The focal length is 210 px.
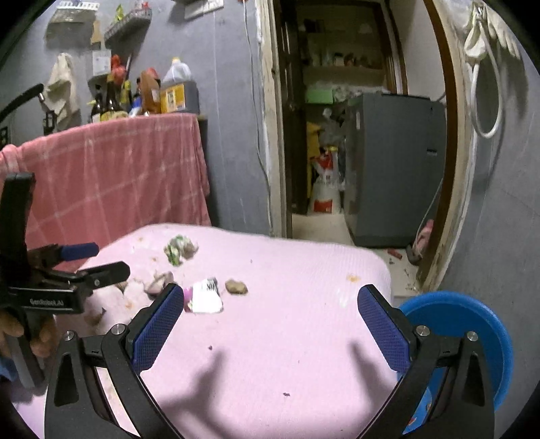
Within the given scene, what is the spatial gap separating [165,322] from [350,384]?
5.08 inches

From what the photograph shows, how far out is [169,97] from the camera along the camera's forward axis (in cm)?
55.4

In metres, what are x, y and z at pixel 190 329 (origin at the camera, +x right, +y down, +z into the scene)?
(-0.073, 0.097, 0.167)

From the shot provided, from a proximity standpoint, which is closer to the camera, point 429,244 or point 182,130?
point 182,130

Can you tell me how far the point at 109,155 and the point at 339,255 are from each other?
1.507 feet

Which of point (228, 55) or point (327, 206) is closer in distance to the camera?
point (228, 55)

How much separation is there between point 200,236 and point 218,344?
0.212 meters

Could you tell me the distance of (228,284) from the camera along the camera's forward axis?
0.723ft

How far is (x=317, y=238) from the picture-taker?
1.284m

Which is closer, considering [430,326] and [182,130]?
[430,326]

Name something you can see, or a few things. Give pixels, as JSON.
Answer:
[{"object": "blue bin", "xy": [473, 324]}]

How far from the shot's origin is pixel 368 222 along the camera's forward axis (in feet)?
3.379

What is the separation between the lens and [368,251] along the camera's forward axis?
27.4cm

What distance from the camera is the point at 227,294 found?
21.2cm

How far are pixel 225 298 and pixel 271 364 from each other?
94 mm

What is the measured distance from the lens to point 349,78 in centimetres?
140.0

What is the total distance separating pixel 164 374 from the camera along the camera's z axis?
115 mm

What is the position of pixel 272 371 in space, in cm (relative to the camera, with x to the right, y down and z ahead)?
(0.3, 10.8, 12.5)
